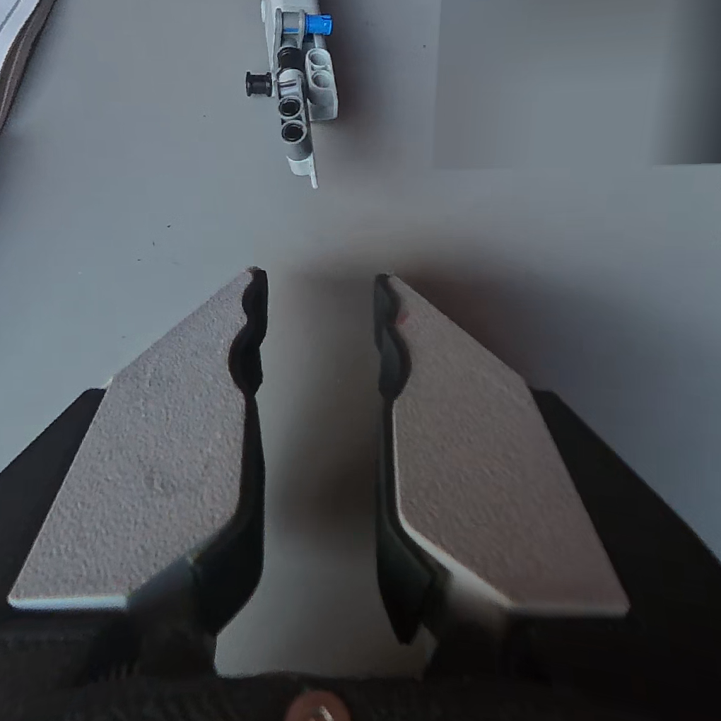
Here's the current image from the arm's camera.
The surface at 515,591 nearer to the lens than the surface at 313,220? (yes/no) yes
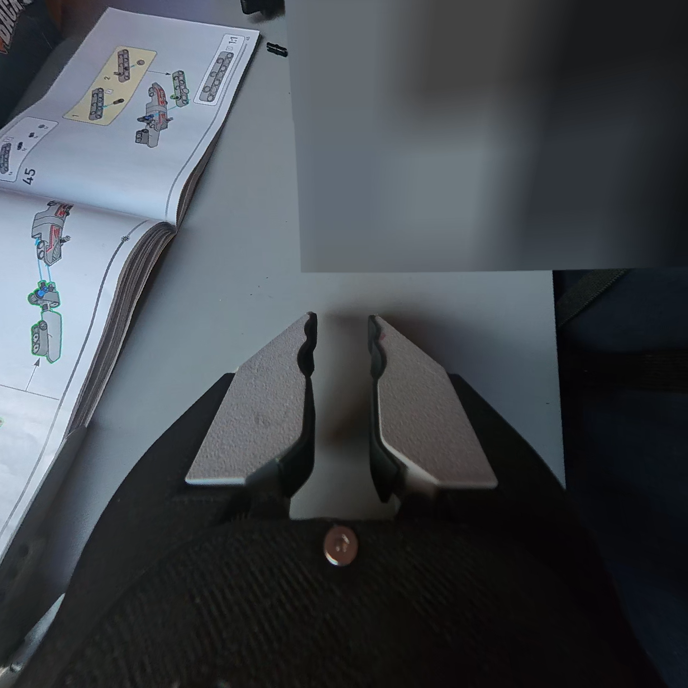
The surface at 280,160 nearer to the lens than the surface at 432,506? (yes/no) no
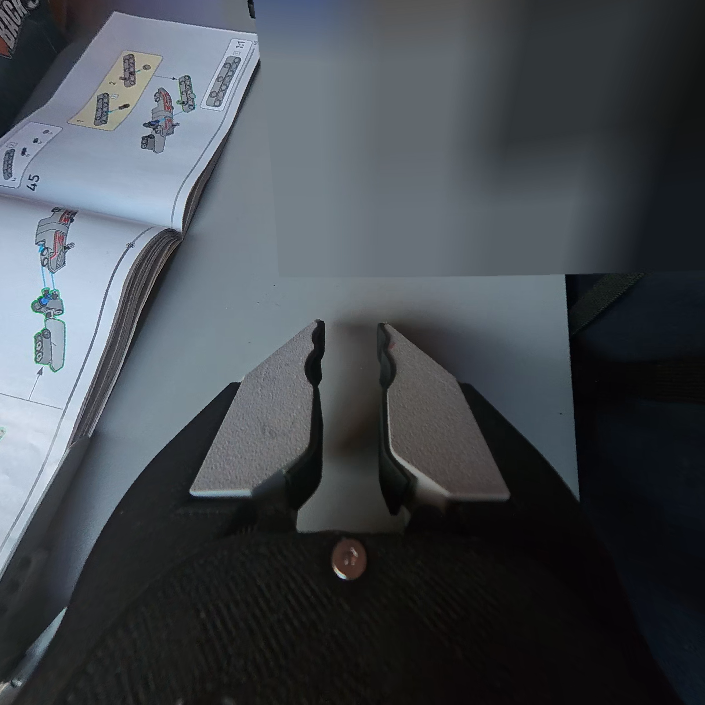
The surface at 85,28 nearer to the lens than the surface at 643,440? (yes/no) no
